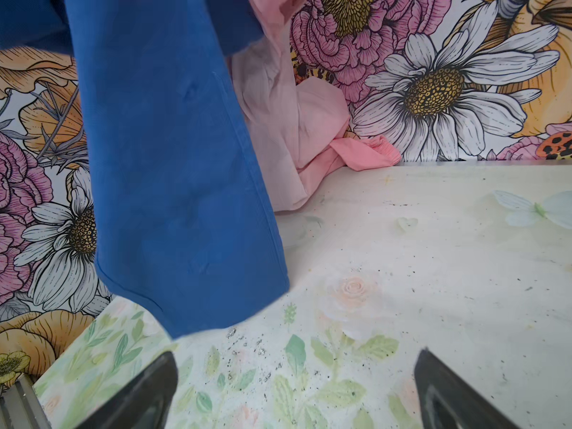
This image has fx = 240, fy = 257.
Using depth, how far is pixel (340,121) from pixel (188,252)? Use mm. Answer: About 423 mm, straight-line.
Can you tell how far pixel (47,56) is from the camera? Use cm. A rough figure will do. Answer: Depth: 52 cm.
